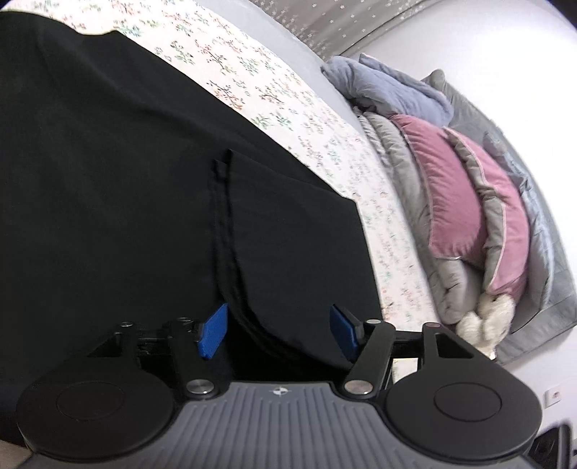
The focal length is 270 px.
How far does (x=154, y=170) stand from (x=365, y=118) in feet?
3.157

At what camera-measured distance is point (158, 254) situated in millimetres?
137

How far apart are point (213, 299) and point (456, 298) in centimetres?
61.0

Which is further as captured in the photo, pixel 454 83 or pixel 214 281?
pixel 454 83

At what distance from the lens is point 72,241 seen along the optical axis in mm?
100

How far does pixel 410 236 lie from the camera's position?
25.70 inches

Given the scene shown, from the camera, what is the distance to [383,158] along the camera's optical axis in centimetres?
81.6

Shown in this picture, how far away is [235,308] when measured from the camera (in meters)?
0.154

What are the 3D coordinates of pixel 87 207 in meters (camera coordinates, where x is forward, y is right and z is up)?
(0.111, -0.097, 0.019)

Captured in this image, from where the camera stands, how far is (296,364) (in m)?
0.147

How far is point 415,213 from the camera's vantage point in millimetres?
689

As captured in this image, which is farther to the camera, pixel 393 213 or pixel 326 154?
pixel 393 213

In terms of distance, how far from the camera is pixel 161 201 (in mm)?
151

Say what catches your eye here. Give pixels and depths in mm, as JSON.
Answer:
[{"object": "white plush toy", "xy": [483, 321], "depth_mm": 497}, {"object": "floral sheet", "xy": [273, 90], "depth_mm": 374}, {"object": "pink pillow", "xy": [465, 201], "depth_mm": 587}, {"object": "grey-blue blanket", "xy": [393, 90], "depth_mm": 903}]

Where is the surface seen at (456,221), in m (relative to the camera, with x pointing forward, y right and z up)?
(0.569, 0.438, 0.061)

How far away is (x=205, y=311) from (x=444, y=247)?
24.50 inches

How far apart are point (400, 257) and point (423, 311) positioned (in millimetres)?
117

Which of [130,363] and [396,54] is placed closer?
[130,363]
